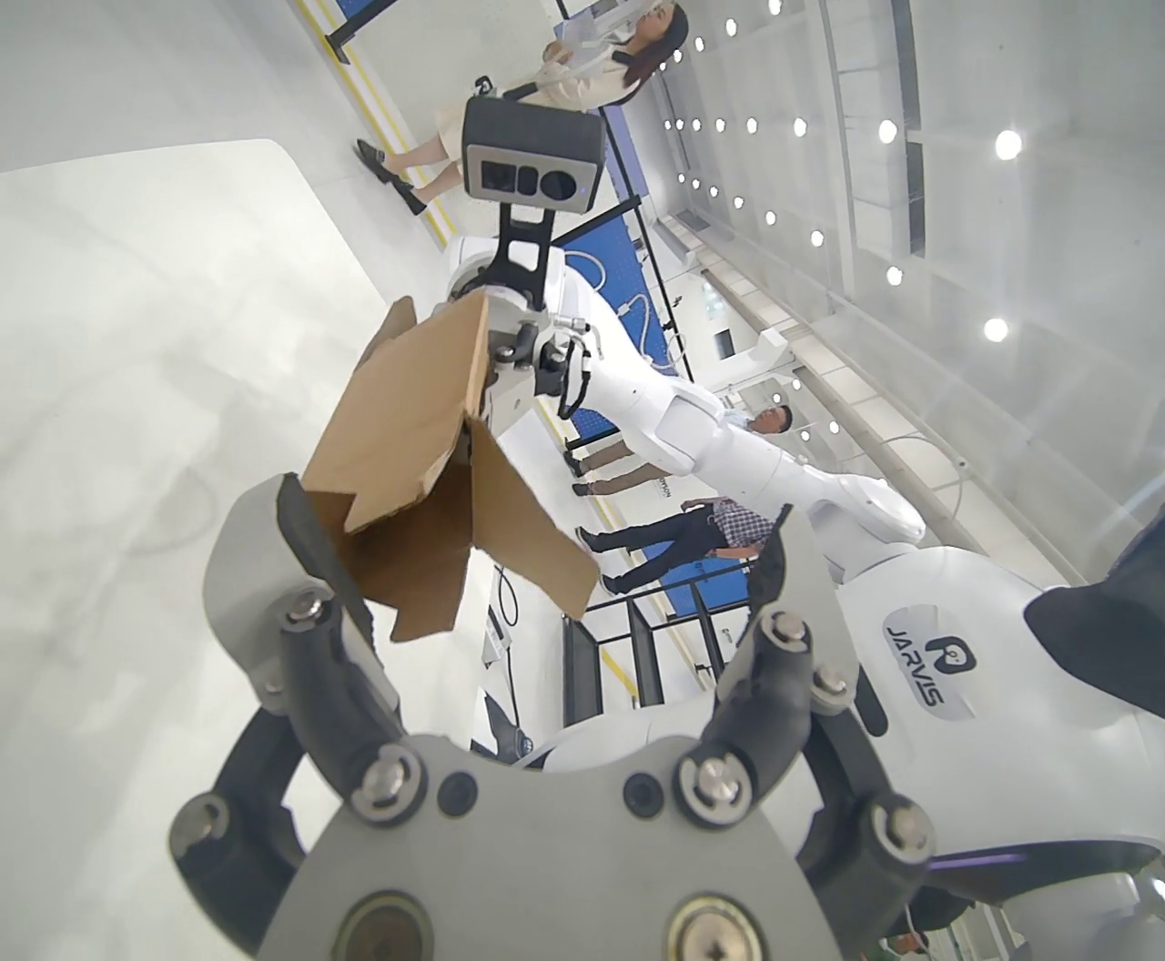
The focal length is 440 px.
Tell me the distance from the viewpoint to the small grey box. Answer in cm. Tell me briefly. That's 19.1 cm.
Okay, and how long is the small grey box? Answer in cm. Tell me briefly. Best guess, 6.4 cm.
